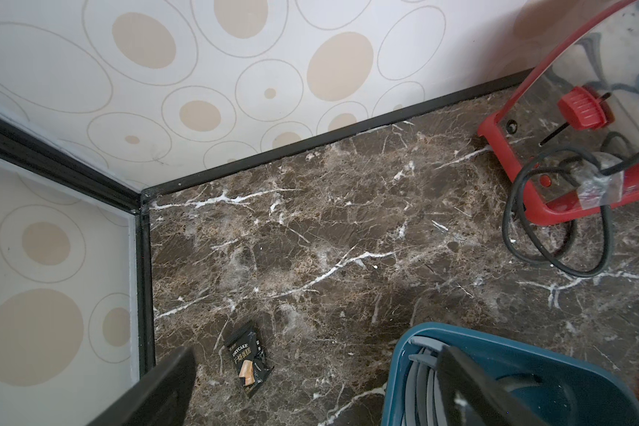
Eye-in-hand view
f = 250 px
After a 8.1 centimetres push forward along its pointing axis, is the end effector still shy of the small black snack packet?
yes
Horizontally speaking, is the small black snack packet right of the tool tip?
no
